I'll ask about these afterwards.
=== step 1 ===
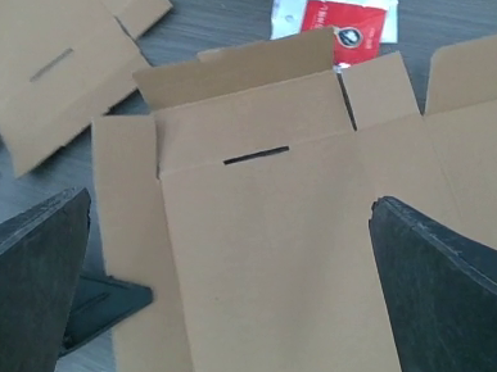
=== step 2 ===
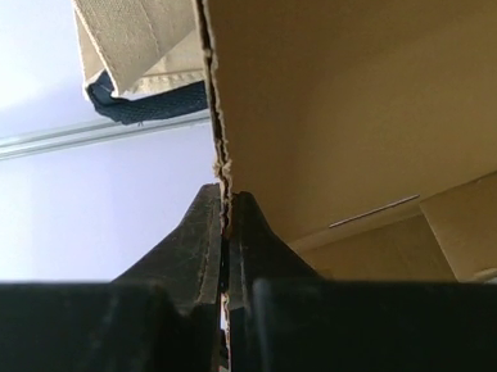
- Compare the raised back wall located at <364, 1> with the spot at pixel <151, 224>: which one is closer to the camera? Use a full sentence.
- Depth-wise, of the raised back wall located at <364, 1> and the spot at pixel <151, 224>, the nearer is the raised back wall located at <364, 1>.
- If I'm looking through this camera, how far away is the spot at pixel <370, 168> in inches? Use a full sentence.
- The spot at pixel <370, 168> sits 9.8 inches from the camera.
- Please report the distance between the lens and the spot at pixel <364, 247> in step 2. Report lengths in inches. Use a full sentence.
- The spot at pixel <364, 247> in step 2 lies at roughly 13.1 inches from the camera.
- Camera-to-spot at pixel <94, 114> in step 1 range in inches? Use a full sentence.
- The camera is separated from the spot at pixel <94, 114> in step 1 by 20.2 inches.
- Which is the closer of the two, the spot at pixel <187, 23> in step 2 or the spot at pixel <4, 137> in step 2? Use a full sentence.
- When the spot at pixel <187, 23> in step 2 and the spot at pixel <4, 137> in step 2 are compared by distance to the camera, the closer is the spot at pixel <187, 23> in step 2.
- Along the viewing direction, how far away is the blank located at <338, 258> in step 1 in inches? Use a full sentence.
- The estimated depth of the blank located at <338, 258> in step 1 from the camera is 16.9 inches.
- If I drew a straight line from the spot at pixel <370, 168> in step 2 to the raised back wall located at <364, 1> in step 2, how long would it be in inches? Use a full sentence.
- Measured point to point, the spot at pixel <370, 168> in step 2 and the raised back wall located at <364, 1> in step 2 are 4.7 inches apart.
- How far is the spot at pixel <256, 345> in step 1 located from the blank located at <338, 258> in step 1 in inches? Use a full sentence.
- The distance of the spot at pixel <256, 345> in step 1 from the blank located at <338, 258> in step 1 is about 3.9 inches.
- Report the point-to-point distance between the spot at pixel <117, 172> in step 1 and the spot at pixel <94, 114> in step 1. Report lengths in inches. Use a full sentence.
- Measured point to point, the spot at pixel <117, 172> in step 1 and the spot at pixel <94, 114> in step 1 are 3.0 inches apart.
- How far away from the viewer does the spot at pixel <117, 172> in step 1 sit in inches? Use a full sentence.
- The camera depth at the spot at pixel <117, 172> in step 1 is 19.0 inches.
